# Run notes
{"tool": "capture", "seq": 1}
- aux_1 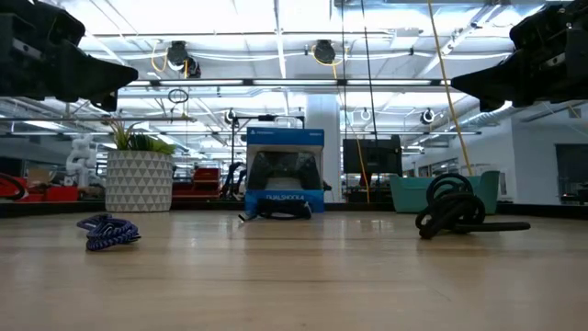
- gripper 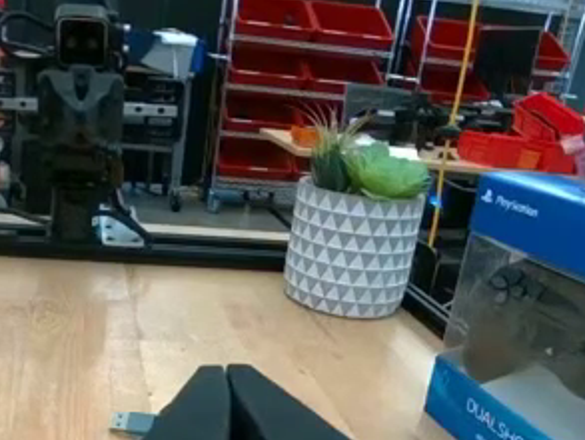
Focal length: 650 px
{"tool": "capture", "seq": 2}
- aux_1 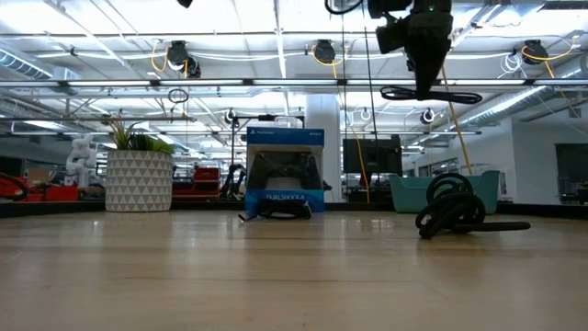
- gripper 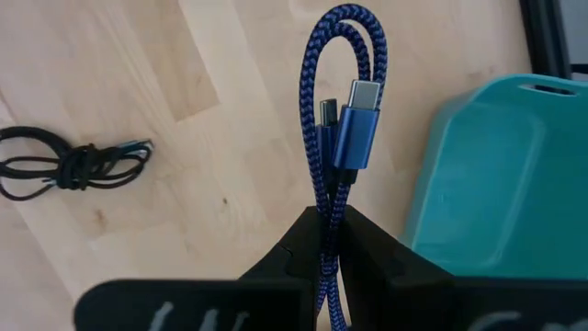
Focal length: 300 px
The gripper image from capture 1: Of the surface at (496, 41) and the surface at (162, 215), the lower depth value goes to the surface at (162, 215).
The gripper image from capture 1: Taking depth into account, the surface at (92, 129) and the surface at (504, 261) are 0.33 m apart.
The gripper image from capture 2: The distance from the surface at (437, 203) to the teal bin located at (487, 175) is 0.06 m.
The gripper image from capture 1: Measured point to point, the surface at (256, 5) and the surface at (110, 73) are 3.89 m apart.
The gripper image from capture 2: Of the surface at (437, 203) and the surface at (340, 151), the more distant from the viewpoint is the surface at (437, 203).
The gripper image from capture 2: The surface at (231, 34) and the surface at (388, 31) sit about 0.15 m from each other.
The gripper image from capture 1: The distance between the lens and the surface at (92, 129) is 0.53 m.
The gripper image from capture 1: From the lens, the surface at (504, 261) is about 0.45 m away.
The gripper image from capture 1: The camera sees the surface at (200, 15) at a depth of 4.16 m.
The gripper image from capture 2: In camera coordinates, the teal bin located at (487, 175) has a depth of 0.31 m.
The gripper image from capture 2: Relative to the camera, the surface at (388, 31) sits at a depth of 0.28 m.
